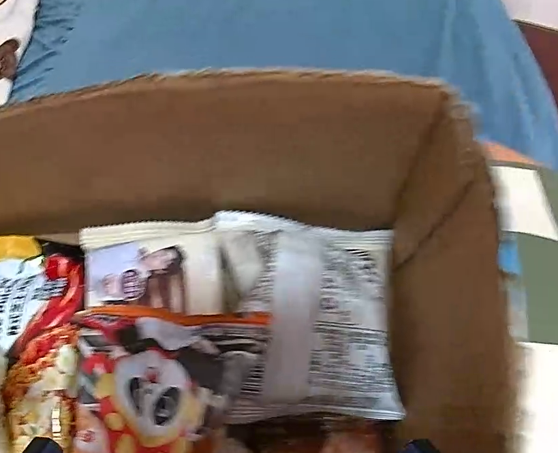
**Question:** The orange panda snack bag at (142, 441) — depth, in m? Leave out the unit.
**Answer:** 0.121

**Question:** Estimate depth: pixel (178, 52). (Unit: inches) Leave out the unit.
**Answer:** 30.9

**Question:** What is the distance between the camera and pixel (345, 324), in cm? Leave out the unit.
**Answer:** 15.3

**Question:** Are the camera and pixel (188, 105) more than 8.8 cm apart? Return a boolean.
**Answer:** True

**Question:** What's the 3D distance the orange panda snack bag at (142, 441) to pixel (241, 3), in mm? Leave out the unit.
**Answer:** 896

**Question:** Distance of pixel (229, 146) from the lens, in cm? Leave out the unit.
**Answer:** 14.9

